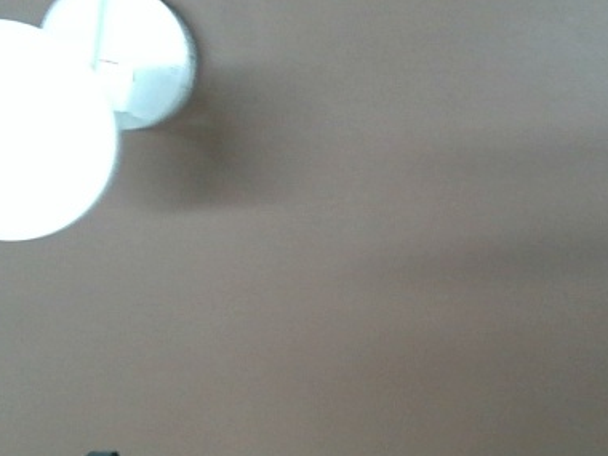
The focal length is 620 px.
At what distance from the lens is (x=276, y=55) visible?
0.55m

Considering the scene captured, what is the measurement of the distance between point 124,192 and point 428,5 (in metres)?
0.32

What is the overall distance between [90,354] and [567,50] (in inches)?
20.71

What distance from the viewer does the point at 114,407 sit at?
61.4 centimetres

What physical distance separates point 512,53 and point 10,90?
408 mm

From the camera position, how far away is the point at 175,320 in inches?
23.50

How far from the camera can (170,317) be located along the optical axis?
0.60 meters

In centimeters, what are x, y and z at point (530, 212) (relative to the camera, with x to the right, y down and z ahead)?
(21.4, -1.5, 57.5)

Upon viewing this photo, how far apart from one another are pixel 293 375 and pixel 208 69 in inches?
11.67

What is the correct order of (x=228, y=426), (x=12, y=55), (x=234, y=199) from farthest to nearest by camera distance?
(x=228, y=426) > (x=234, y=199) > (x=12, y=55)

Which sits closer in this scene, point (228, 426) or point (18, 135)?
point (18, 135)

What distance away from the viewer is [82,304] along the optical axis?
59.5 cm

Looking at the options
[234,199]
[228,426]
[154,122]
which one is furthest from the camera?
[228,426]

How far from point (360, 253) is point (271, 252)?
0.276 ft

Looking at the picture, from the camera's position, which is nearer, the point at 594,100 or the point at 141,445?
the point at 594,100

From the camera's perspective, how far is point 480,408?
2.008 feet

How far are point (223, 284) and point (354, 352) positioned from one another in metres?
0.14

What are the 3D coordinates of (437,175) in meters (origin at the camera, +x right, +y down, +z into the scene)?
(0.124, -0.048, 0.569)

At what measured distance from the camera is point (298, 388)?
1.997ft

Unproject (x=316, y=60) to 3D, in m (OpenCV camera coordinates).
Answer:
(0.011, -0.146, 0.551)

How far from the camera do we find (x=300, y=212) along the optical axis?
0.58 meters

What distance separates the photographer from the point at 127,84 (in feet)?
1.73

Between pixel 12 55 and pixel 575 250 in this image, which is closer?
pixel 12 55
